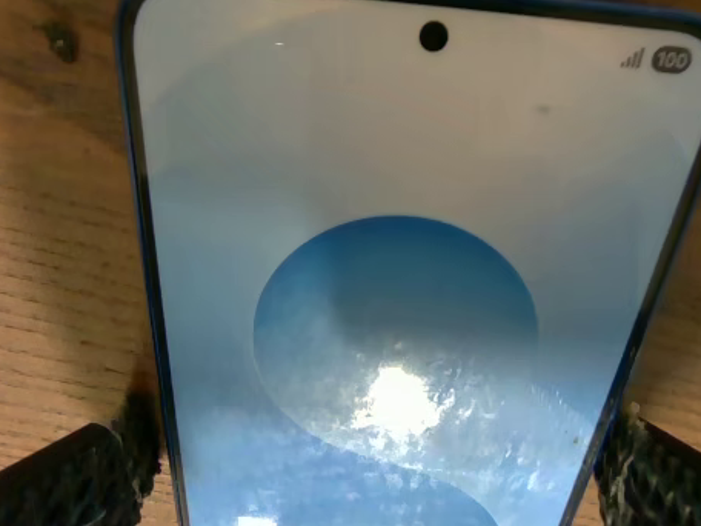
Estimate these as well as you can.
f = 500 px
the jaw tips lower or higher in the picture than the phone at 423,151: Lower.
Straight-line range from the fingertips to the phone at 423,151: 57 millimetres.
